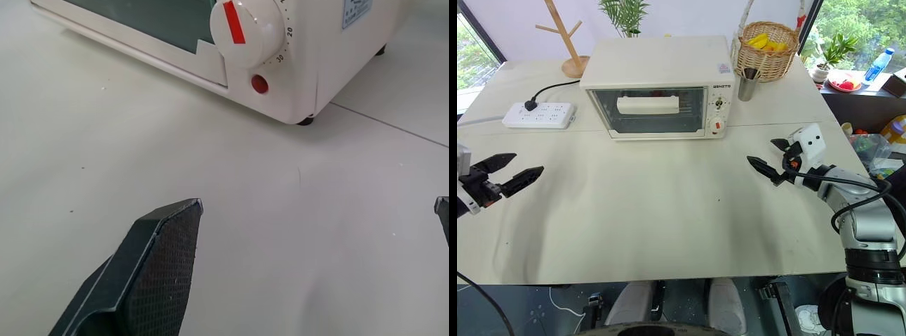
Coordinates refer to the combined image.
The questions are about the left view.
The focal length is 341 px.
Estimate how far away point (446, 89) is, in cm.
27.6
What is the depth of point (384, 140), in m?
0.236
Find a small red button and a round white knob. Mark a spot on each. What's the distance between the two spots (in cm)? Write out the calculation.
Small red button: at (260, 84), depth ≈ 20.9 cm
Round white knob: at (245, 27), depth ≈ 17.4 cm
Gap across the image ≈ 2.0 cm
Depth gap = 20.9 - 17.4 = 3.5 cm
Straight-line distance = √(gap across the image² + depth gap²) = √(2.0² + 3.5²) = 4.0 cm
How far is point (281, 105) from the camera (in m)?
0.212
